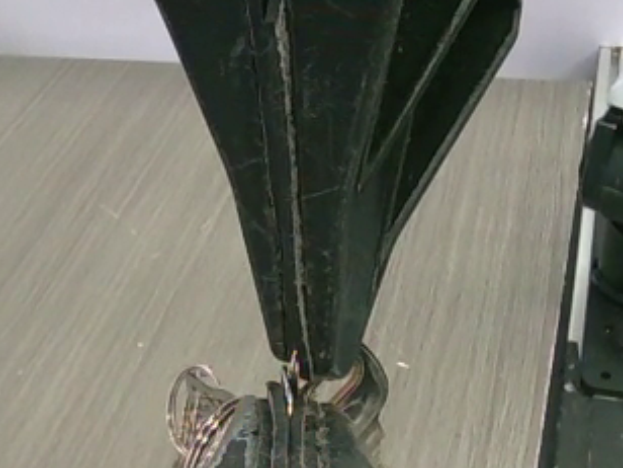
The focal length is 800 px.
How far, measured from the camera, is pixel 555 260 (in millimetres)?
584

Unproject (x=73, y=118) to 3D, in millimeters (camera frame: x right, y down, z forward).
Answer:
(-241, -115, 819)

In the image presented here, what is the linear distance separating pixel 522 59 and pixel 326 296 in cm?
71.9

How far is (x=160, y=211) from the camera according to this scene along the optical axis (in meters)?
0.689

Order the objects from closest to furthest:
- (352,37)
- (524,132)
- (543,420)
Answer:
(352,37) → (543,420) → (524,132)

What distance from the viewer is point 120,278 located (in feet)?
2.073

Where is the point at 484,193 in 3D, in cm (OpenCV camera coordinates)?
(13.9, -3.1, 64.8)

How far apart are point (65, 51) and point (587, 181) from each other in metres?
0.678

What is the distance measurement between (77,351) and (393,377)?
23.4cm

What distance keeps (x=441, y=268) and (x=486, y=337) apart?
2.88 inches

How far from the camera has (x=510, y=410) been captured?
0.493 m

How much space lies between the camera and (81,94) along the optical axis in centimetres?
85.2

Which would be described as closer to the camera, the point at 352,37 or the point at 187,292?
the point at 352,37

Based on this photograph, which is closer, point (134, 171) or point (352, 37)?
point (352, 37)

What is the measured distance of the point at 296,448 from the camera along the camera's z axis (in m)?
0.110

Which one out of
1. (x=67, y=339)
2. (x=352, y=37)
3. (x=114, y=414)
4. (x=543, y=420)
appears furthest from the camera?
(x=67, y=339)

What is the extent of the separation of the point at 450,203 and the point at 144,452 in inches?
12.16

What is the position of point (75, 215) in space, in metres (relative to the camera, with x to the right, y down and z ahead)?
(-0.206, -0.015, 0.700)

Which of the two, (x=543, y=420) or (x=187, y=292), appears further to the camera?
(x=187, y=292)

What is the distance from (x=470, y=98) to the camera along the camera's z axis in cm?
15.3

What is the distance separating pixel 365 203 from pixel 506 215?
1.688ft

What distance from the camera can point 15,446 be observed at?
522 mm

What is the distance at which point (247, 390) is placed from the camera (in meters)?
0.534
